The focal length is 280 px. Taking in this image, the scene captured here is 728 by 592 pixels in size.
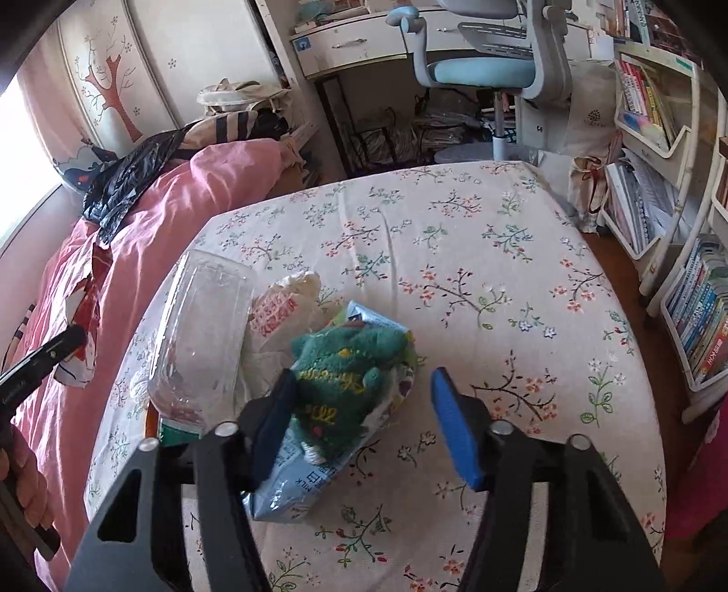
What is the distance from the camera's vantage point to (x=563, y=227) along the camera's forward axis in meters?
0.20

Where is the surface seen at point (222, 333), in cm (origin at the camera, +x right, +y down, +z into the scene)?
(-8.5, 1.6, 15.4)

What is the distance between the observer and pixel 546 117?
0.64 meters

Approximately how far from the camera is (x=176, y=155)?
555mm

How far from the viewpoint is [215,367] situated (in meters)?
0.15

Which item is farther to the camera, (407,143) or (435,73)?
(407,143)

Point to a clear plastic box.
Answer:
(199, 337)

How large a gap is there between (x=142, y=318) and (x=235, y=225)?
0.619ft

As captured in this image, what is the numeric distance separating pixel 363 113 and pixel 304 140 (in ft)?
2.40

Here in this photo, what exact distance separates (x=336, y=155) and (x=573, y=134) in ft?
3.27

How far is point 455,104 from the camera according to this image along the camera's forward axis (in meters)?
1.16

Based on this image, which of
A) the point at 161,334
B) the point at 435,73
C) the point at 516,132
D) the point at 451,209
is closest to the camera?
the point at 161,334

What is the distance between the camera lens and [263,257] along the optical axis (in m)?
0.29

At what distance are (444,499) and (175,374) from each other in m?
0.16

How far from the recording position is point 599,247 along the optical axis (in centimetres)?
68.2

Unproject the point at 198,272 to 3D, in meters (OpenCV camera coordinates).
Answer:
(-0.104, -0.021, 0.154)

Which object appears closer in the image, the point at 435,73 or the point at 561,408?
the point at 561,408

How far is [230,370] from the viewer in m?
0.15

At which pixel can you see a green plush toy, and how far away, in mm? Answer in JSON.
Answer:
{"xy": [346, 373], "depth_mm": 114}

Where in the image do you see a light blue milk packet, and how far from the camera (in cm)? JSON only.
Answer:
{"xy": [291, 478], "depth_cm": 10.3}
